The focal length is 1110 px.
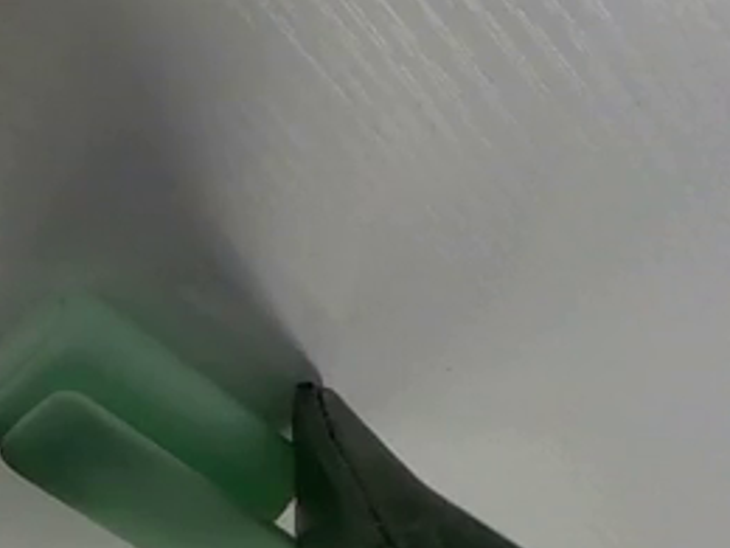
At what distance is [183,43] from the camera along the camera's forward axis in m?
0.120

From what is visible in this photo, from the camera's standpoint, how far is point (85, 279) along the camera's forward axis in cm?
13.6

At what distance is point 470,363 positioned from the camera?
15.1cm

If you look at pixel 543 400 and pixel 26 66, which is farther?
pixel 543 400

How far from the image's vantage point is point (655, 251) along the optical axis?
0.471 ft

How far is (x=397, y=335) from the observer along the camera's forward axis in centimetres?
14.7

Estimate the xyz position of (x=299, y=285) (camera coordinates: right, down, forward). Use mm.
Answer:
(-9, 1, 140)

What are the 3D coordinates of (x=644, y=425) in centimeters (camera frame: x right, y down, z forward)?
(3.8, 2.1, 16.1)

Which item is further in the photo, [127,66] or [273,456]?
[273,456]

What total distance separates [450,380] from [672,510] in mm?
43

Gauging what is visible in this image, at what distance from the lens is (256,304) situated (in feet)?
0.464

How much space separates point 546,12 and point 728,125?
0.027m

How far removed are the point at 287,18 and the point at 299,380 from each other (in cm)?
5.1

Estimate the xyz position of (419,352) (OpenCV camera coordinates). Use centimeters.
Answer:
(0.7, 1.0, 14.9)

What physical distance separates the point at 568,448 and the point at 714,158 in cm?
4.7

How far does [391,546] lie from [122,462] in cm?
5.2

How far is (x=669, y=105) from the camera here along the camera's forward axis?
5.20 inches

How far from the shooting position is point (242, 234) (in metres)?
0.135

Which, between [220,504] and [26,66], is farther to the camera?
[220,504]

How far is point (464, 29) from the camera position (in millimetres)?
124

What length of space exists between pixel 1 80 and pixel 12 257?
2.4 centimetres
